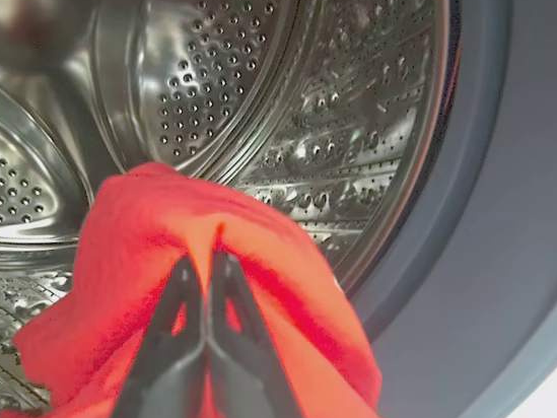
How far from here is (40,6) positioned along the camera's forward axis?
393 mm

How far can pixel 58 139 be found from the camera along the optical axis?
45.3 cm

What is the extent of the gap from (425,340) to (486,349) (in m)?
0.029

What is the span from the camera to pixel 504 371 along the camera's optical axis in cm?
18.9

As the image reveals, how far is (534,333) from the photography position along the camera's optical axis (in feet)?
0.590

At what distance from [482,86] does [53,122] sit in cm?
38.4

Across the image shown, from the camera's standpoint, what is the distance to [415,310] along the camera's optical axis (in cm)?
22.6

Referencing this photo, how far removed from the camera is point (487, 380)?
192 millimetres

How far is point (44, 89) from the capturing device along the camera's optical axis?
0.431 metres

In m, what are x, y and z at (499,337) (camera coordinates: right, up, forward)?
(0.079, -0.047, 0.190)

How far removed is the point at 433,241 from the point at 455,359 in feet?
0.161

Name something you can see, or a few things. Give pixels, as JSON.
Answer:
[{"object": "red jersey", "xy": [140, 222]}]

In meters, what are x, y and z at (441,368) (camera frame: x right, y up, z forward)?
(0.065, -0.065, 0.208)

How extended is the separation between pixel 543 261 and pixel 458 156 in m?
0.052

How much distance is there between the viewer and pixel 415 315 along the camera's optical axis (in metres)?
0.226
